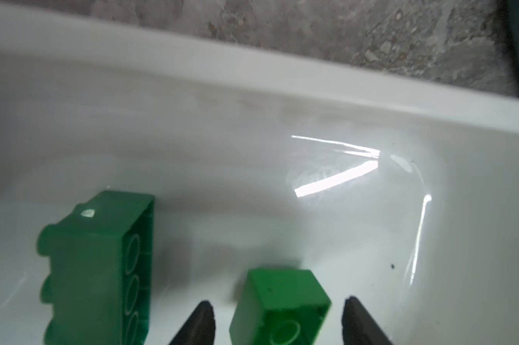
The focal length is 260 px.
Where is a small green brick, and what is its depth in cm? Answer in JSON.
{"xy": [279, 321], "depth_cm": 9.9}
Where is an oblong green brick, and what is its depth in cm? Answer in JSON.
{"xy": [97, 280], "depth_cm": 7.7}
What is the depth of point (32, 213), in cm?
9.9
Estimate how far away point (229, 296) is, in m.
0.122
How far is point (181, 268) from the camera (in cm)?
11.4
